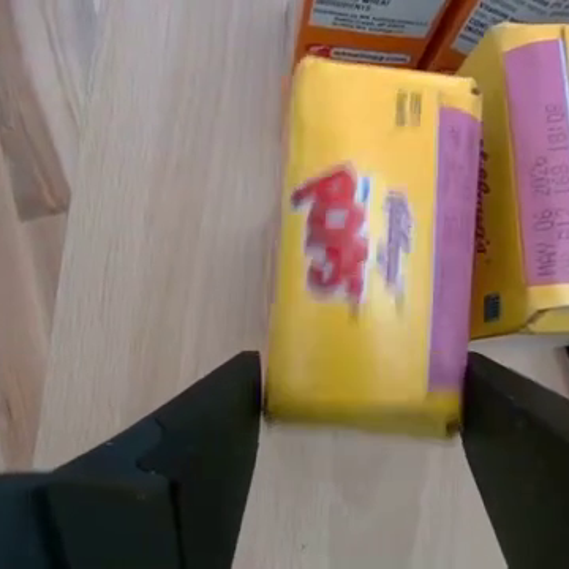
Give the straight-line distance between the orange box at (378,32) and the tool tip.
Estimated at 10.9 cm.
